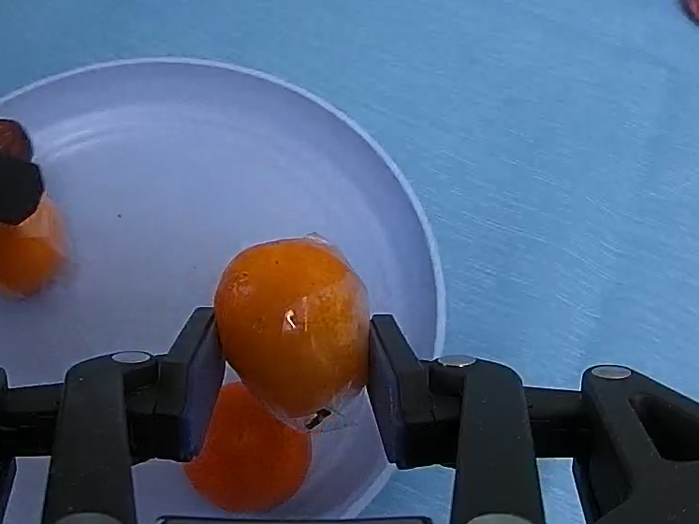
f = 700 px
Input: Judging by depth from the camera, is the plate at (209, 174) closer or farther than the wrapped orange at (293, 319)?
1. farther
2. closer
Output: 1.
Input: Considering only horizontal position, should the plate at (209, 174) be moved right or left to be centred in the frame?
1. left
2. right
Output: 2.
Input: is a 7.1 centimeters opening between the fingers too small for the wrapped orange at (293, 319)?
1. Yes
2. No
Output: 2.
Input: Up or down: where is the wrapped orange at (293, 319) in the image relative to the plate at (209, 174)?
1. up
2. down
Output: 2.
